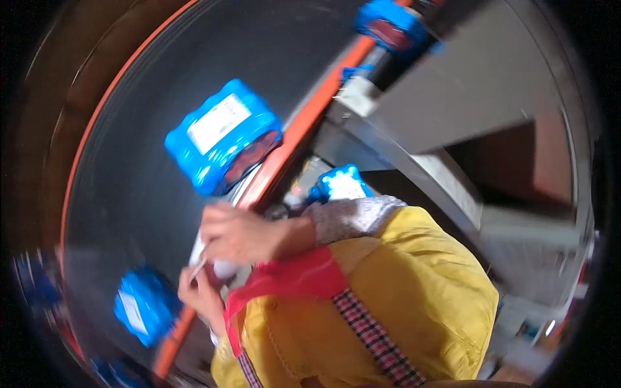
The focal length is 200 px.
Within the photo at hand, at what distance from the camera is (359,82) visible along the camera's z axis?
0.570 metres

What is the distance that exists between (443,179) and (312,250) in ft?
2.017

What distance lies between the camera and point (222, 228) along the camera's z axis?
9.37 inches

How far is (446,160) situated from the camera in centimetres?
59.8

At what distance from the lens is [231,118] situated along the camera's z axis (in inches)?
15.05

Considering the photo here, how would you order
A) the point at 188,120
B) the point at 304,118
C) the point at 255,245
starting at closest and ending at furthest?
1. the point at 255,245
2. the point at 188,120
3. the point at 304,118

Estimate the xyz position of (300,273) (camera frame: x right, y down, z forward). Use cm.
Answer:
(-0.6, 11.6, 24.6)

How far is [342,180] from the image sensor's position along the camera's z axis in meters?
0.792

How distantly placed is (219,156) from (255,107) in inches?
5.16

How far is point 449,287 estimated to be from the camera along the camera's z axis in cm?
12.2

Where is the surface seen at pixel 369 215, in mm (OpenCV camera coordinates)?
(106, 49, 313)

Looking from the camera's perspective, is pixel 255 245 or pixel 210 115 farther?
pixel 210 115

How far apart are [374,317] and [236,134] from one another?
1.273 feet

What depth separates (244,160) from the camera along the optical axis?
431mm

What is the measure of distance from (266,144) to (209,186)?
0.160 meters

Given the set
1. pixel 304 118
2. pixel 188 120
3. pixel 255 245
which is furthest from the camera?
pixel 304 118

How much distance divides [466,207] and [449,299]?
0.776 m

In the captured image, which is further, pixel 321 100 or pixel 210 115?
pixel 321 100

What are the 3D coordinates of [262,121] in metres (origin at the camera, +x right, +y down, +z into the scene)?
(-0.091, -0.138, 0.401)

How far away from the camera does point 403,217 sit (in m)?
0.249

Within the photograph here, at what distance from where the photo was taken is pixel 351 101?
1.830 ft

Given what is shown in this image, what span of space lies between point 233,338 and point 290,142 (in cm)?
48.3

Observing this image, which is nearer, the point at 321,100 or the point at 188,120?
the point at 188,120
